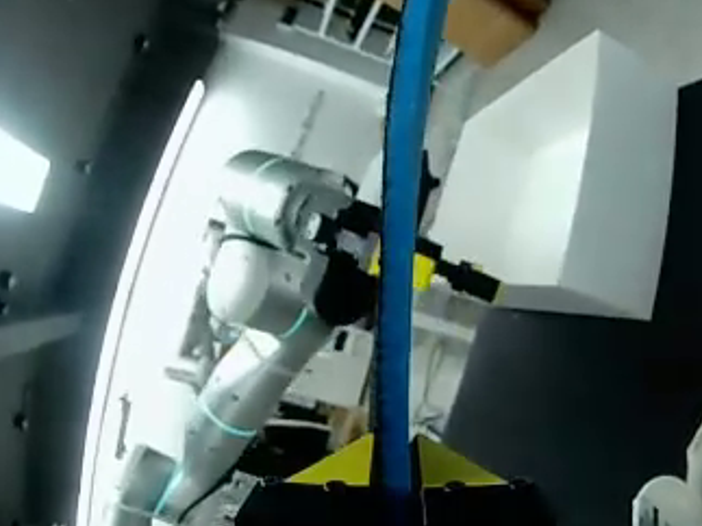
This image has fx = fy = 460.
Operator: Work out how far pixel (x=205, y=340) is from the camera's viewpoint. (Unit: m) Number only.
Robot: 1.48
Operator: Work out how far pixel (x=218, y=11) is from the camera's viewpoint. (Unit: m) Number only.
Robot: 4.51
Operator: Work out how far pixel (x=622, y=390) is from the camera's viewpoint. (Unit: m) Number only.
Robot: 0.42
Operator: Work out how far pixel (x=268, y=140) is from the camera's viewpoint. (Unit: m) Number only.
Robot: 4.60
Operator: Work out how far pixel (x=181, y=340) is from the camera's viewpoint. (Unit: m) Number only.
Robot: 1.46
Operator: Work out how far pixel (x=11, y=311) is from the camera's viewpoint. (Unit: m) Number only.
Robot: 3.07
